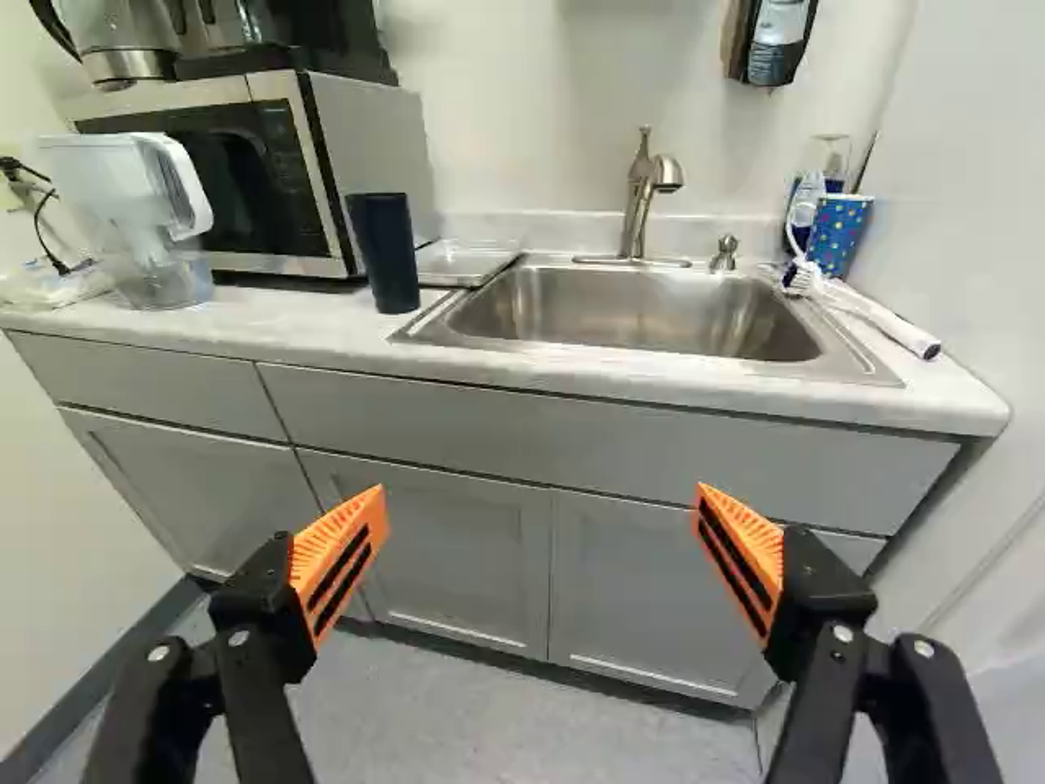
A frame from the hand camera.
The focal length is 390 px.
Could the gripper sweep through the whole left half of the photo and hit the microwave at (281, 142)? yes
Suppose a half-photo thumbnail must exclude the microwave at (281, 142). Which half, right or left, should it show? right
